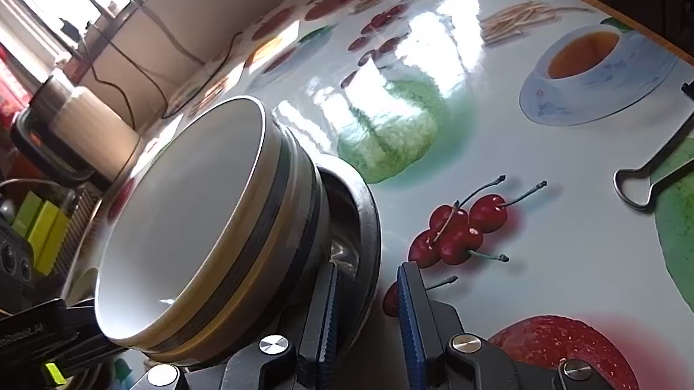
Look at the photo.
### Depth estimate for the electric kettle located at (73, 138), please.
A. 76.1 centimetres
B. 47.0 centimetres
B.

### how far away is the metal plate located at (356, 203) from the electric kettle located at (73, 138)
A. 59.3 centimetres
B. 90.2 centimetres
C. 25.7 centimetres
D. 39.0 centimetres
A.

